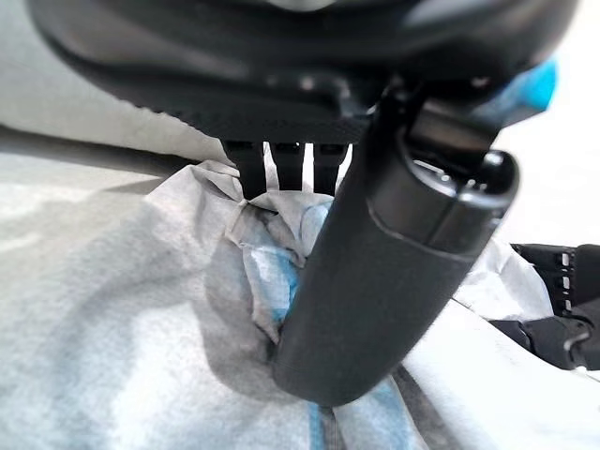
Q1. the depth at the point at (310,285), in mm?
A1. Maybe 77 mm.

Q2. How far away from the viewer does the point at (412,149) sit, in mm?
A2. 56 mm.

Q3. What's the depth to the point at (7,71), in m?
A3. Roughly 0.125 m.

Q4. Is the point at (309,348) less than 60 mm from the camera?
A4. no

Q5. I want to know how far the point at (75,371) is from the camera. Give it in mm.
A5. Its depth is about 85 mm.

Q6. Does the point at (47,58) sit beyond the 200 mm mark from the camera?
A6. no

